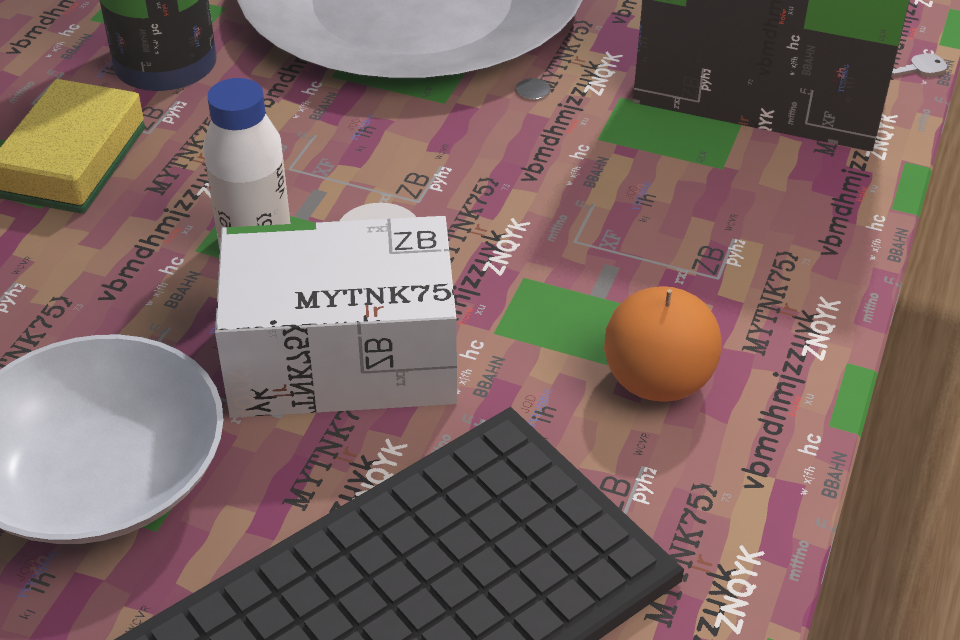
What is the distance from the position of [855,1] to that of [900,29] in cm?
3.2

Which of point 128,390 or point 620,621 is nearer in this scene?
point 620,621

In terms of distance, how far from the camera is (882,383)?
2072mm

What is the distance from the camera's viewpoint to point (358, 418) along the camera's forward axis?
776 millimetres

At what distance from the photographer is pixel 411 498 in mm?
717

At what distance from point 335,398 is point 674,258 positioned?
22.5cm

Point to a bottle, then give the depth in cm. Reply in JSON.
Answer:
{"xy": [243, 158], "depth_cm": 80.5}

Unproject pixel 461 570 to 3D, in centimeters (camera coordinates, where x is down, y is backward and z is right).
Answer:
(11.7, -69.1, -0.9)

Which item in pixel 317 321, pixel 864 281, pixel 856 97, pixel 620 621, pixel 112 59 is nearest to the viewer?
pixel 620 621

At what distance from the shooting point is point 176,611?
2.212 feet

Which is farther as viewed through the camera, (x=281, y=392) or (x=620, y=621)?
(x=281, y=392)

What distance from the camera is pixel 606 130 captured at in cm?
95.3

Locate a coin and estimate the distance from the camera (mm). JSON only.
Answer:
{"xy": [533, 89], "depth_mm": 981}

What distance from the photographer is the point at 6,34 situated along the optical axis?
40.49 inches

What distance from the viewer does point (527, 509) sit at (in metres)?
0.713

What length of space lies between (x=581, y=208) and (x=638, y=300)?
0.483 ft

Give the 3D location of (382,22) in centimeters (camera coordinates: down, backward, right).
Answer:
(-20.8, -103.4, -6.8)

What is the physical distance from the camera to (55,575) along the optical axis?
705 millimetres
